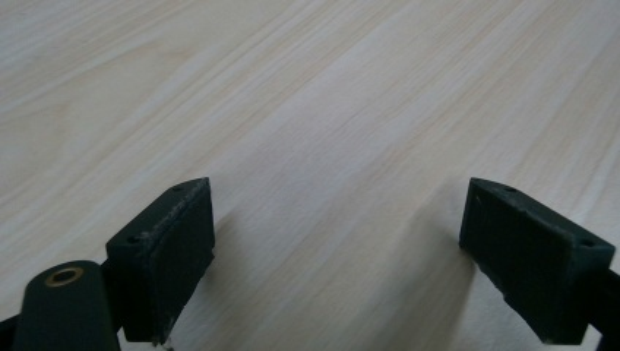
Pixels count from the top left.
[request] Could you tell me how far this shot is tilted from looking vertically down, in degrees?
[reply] 25 degrees
